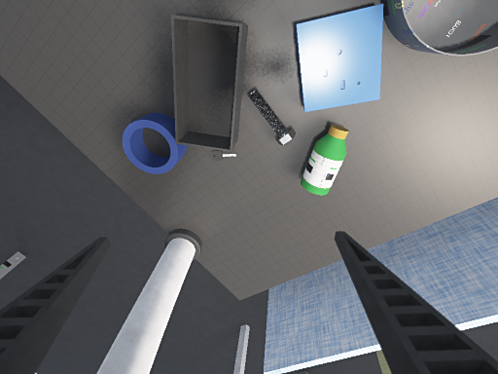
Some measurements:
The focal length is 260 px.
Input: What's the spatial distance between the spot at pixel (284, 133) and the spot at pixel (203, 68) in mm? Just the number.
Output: 172
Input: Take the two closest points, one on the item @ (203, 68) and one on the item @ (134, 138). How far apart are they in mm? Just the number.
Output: 6
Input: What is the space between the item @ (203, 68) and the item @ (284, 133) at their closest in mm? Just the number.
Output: 12
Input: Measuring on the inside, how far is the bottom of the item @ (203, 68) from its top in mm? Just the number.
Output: 58
